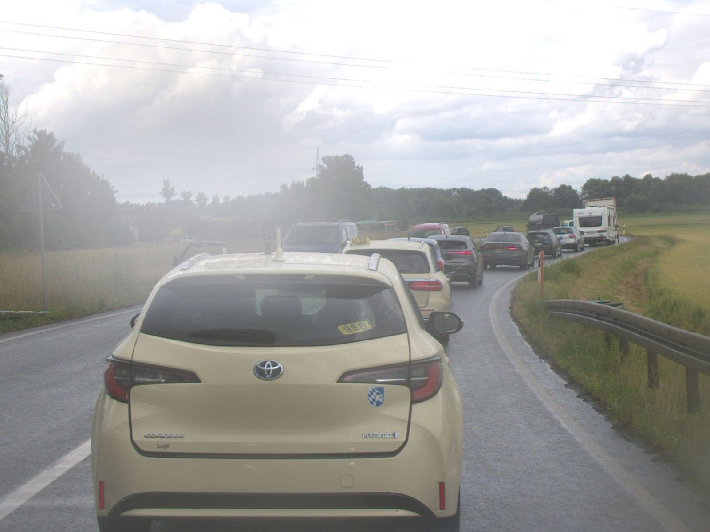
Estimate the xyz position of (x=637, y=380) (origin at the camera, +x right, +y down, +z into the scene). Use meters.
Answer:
(2.85, 1.14, 15.37)

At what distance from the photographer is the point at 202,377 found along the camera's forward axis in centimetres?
641

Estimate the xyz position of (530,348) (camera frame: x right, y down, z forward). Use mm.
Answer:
(2414, 1129, 20898)

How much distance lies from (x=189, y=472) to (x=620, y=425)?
703cm

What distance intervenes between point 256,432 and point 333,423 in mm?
364

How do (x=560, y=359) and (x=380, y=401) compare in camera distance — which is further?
(x=560, y=359)

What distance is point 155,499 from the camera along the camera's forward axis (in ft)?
21.0

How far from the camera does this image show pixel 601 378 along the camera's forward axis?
15.7 m

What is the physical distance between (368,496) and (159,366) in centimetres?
106

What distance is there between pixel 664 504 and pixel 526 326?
17.1 m

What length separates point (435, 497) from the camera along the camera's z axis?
21.2 ft

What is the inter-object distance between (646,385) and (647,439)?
9.87 ft

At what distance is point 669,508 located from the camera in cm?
875

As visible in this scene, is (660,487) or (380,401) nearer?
(380,401)

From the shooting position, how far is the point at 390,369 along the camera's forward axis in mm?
6508

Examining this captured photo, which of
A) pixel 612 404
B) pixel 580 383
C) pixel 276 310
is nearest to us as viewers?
pixel 276 310

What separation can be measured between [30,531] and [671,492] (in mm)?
3870

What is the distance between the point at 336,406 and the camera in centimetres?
637

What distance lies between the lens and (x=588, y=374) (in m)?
16.2

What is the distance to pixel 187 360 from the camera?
21.3 ft

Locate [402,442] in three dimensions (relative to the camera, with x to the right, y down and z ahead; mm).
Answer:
(202, 741, 6439)

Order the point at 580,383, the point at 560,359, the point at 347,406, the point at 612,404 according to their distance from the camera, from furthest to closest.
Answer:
the point at 560,359 > the point at 580,383 > the point at 612,404 > the point at 347,406

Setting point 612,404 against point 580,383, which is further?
point 580,383
